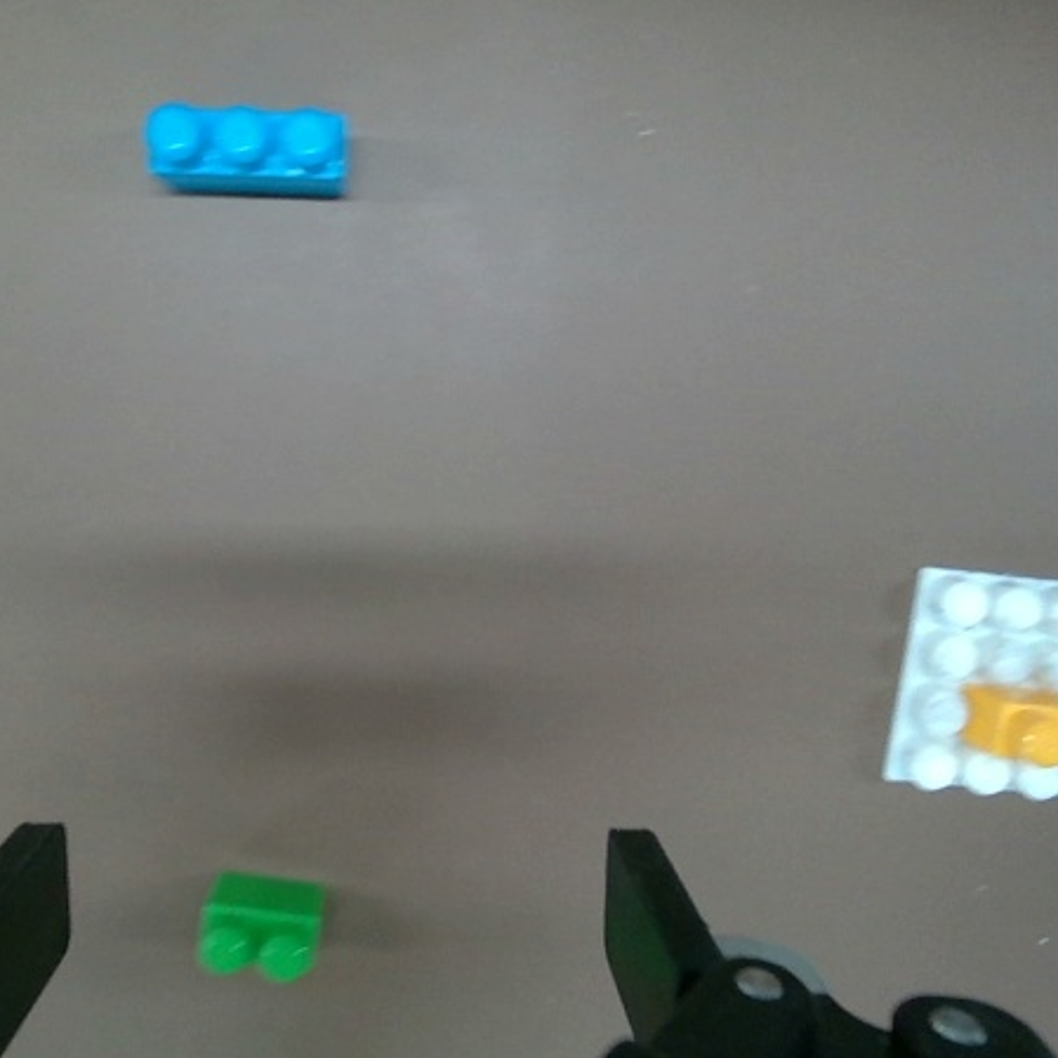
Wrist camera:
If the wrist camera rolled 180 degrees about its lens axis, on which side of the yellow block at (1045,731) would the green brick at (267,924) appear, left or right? Right
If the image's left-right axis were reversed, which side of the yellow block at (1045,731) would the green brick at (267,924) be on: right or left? Right
